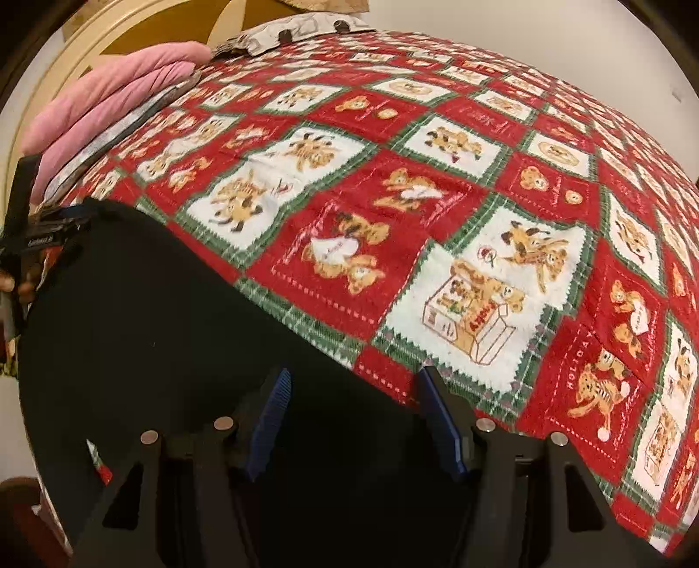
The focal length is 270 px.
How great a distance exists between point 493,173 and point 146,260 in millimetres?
274

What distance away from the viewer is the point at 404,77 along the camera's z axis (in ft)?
0.951

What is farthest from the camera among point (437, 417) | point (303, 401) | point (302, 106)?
point (302, 106)

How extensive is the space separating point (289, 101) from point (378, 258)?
27.0 cm

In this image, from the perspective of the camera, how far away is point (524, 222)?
0.158 m

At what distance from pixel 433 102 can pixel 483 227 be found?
0.672 ft

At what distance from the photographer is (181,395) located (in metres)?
0.105

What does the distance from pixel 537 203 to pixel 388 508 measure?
8.75 inches

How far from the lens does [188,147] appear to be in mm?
246

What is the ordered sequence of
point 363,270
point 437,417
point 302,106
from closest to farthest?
point 437,417 < point 363,270 < point 302,106

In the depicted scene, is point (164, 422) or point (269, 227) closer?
point (164, 422)

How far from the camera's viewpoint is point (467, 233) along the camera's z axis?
157 mm

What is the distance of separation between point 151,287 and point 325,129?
0.205 meters

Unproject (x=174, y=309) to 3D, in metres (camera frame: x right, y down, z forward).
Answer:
(-0.097, 0.005, 0.124)

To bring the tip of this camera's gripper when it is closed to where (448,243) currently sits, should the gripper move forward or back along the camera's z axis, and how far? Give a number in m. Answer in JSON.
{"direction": "forward", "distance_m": 0.025}

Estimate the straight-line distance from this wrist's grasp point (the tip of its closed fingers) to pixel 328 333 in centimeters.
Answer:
2.4

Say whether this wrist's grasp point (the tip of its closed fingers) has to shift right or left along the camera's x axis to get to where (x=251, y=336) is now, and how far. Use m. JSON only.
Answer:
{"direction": "left", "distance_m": 0.048}

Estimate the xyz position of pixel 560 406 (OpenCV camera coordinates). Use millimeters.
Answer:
(106, 54, 98)

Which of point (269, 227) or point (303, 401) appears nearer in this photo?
point (303, 401)

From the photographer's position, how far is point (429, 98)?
25.0 cm

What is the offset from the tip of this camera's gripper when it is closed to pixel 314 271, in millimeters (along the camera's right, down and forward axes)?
(-23, -53, 22)

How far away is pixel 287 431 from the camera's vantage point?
10.1 centimetres

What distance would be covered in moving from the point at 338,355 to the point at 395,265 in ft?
0.194

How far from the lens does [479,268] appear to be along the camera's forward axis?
0.144 meters

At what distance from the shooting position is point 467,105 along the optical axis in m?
0.247

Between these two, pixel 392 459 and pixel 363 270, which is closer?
pixel 392 459

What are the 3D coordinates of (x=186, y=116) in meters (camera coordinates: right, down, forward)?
(-0.287, -0.320, 0.316)
